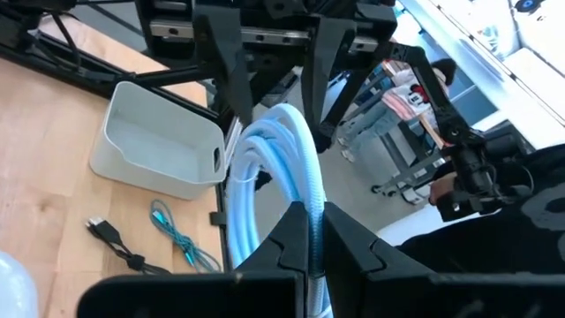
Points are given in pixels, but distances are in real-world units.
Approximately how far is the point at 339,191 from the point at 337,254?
3.051 m

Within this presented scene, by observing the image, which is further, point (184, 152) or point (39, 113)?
point (184, 152)

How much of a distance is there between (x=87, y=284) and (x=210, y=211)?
22.9 cm

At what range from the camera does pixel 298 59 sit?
0.777ft

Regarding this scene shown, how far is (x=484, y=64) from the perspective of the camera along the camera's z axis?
420.9 cm

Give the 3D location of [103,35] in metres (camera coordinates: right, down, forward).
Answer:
(-0.375, -0.261, 0.587)

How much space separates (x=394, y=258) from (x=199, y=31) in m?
0.183

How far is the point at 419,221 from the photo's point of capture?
2795mm

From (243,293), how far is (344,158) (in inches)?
146.24

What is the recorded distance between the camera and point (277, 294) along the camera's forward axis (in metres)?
0.036

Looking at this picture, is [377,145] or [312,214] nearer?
[312,214]

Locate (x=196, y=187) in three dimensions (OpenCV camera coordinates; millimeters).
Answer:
(-150, 44, 486)

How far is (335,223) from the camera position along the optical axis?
8.5 cm

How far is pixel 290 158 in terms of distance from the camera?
128 millimetres

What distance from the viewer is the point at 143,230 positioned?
42.4 cm

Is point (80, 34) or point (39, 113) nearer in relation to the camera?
point (39, 113)

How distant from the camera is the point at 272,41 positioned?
220mm
